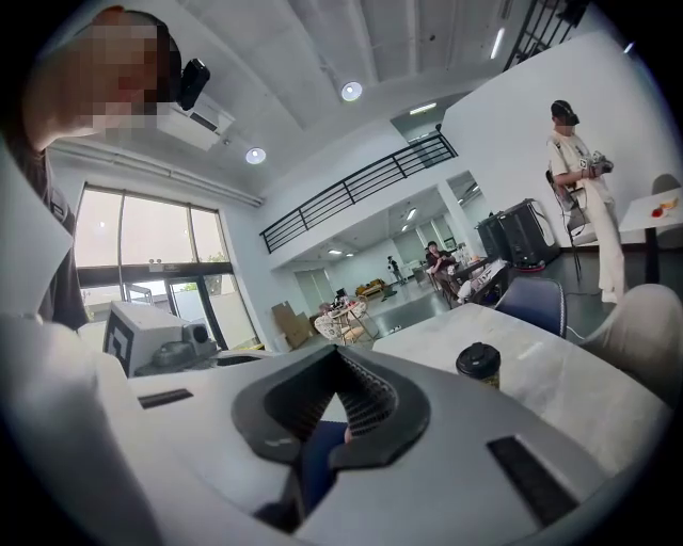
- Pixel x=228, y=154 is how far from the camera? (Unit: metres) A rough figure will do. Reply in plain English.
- The depth of pixel x=228, y=154 is 3.6 m.
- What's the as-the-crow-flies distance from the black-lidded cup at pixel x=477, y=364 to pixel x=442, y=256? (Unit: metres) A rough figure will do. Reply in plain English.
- Measured in 3D, the distance from the black-lidded cup at pixel x=477, y=364 to pixel x=442, y=256 is 3.0 m.
